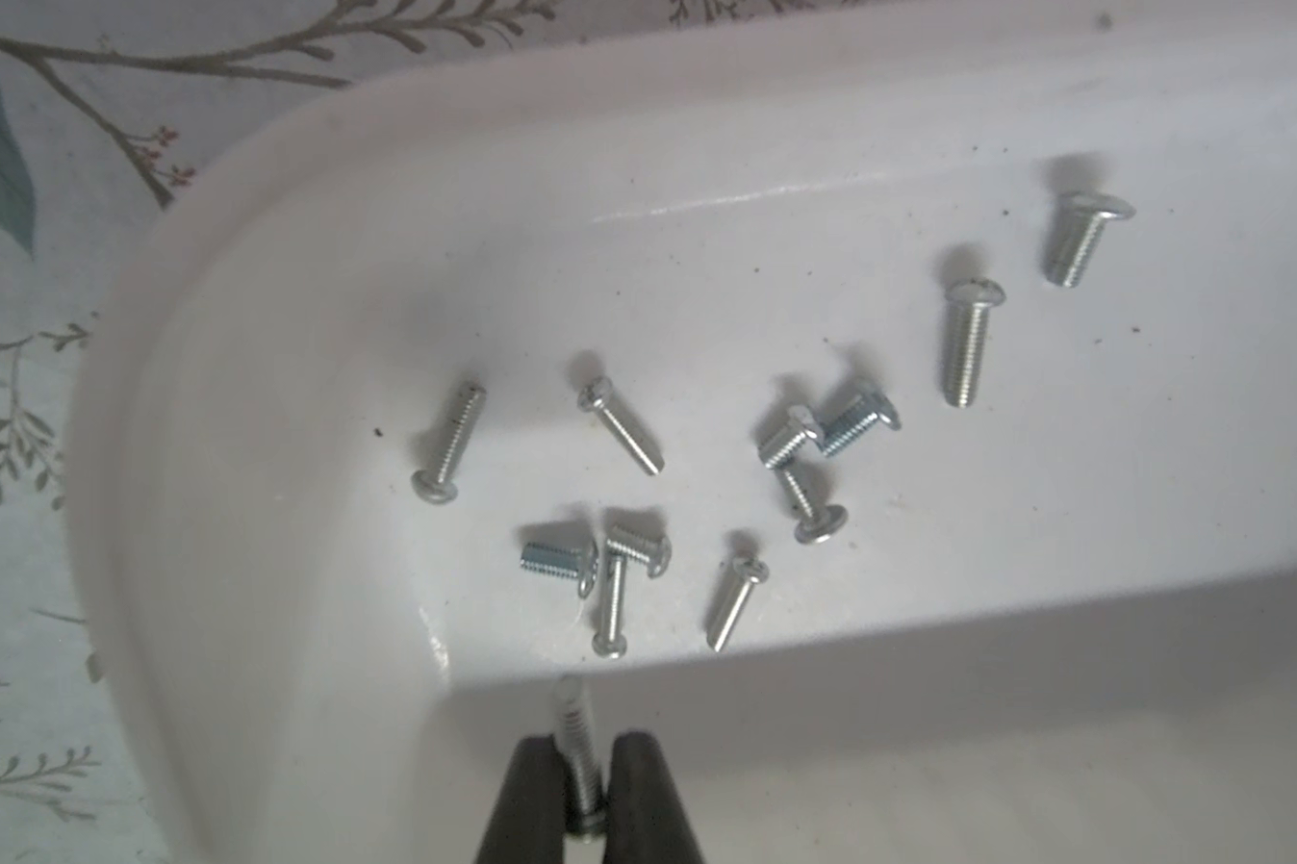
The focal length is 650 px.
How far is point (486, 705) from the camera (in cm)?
14.8
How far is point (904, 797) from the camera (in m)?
0.150
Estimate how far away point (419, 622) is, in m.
0.142
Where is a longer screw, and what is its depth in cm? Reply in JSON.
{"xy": [750, 570], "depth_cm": 13.8}
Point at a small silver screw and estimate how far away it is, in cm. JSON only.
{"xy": [435, 486], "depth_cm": 13.1}
